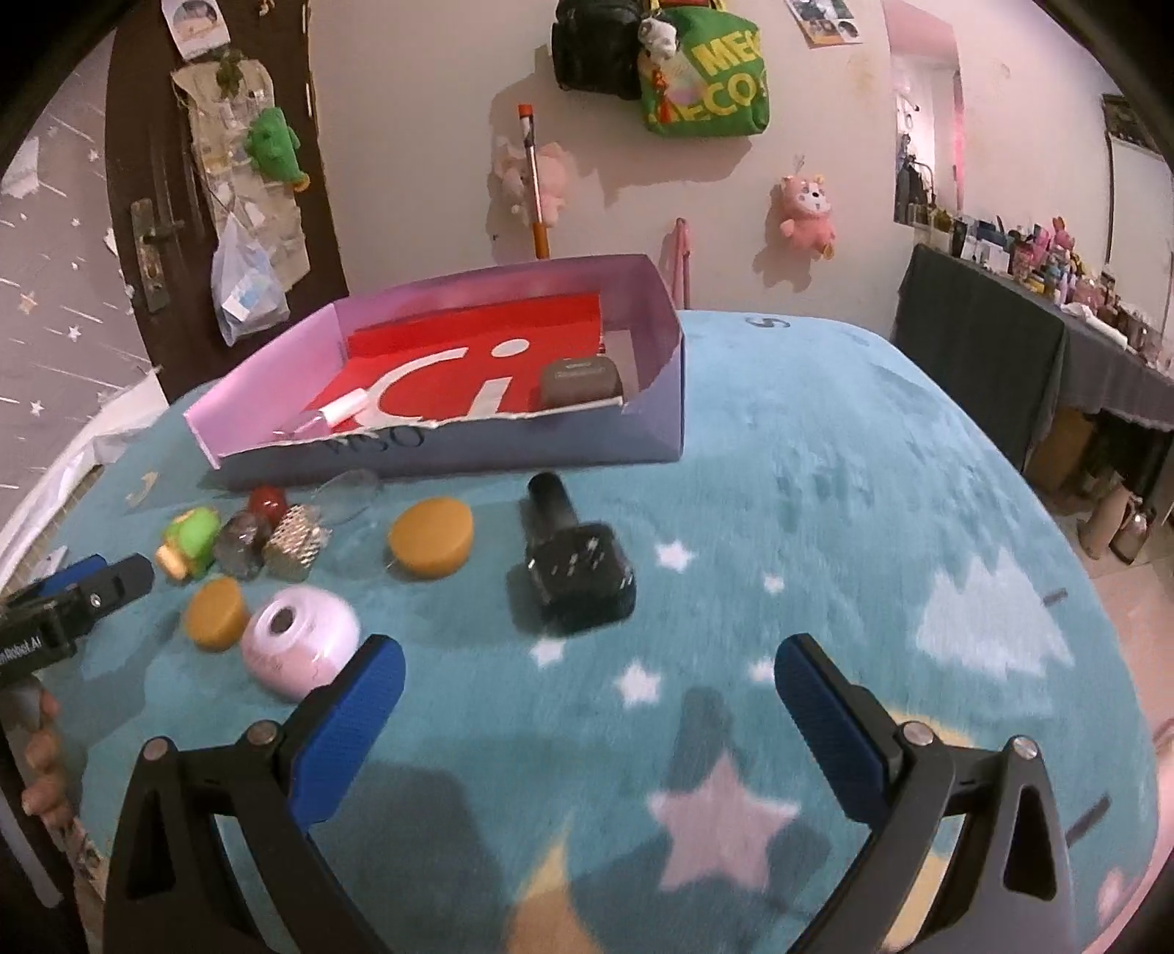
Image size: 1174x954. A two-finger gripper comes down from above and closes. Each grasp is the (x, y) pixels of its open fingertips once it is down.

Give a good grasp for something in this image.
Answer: [[377, 574], [497, 519]]

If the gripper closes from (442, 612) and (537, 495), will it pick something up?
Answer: No

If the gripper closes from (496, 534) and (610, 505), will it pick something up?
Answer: Yes

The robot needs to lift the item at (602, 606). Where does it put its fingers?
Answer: [[512, 566], [629, 541]]

